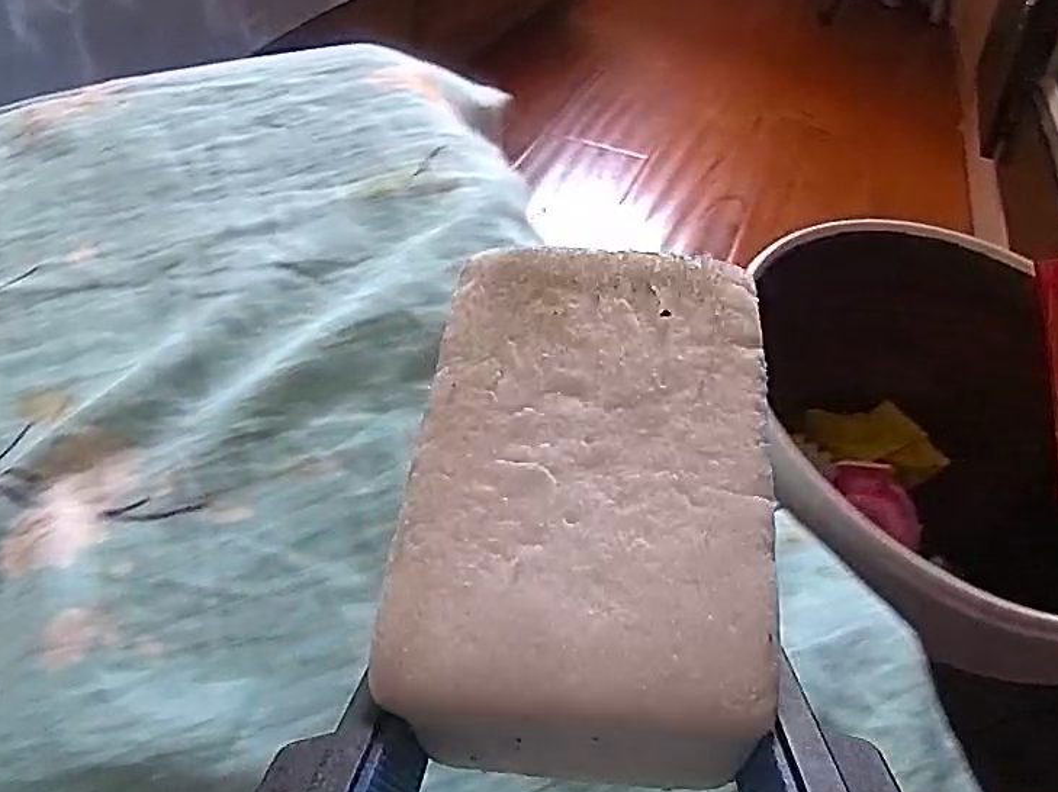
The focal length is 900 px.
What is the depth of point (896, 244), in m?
0.350
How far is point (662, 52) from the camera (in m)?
1.621
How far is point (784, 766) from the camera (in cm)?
8.9
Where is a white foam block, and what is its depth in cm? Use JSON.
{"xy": [578, 601], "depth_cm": 10.1}
